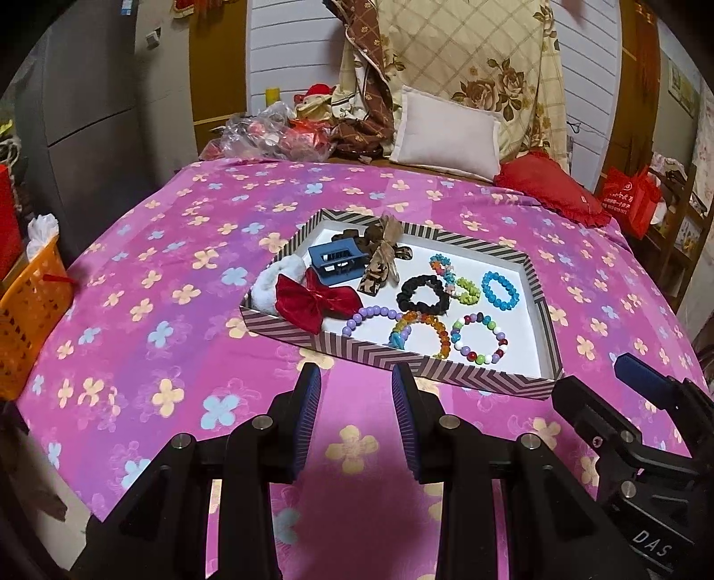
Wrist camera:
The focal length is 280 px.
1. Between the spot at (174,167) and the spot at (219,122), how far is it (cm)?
Approx. 46.3 centimeters.
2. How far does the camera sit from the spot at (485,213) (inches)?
Approx. 20.7 inches.
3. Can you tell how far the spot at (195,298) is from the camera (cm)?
Approx. 30.7 centimeters.
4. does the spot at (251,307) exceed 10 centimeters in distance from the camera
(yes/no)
Yes.
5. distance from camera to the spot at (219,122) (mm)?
Approx. 1010 millimeters.
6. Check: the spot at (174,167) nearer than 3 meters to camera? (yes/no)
Yes.
